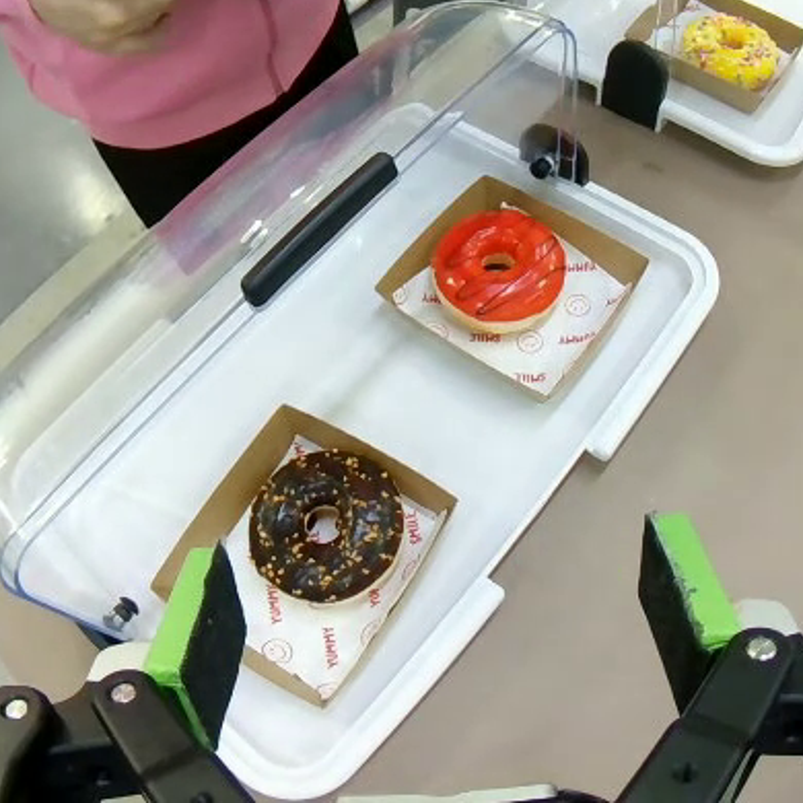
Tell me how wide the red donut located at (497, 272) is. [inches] roughly 3.5 inches
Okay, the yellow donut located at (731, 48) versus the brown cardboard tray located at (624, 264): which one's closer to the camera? the brown cardboard tray
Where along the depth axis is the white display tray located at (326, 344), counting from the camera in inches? roughly 20.3 inches
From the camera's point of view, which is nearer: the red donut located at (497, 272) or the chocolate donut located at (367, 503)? the chocolate donut
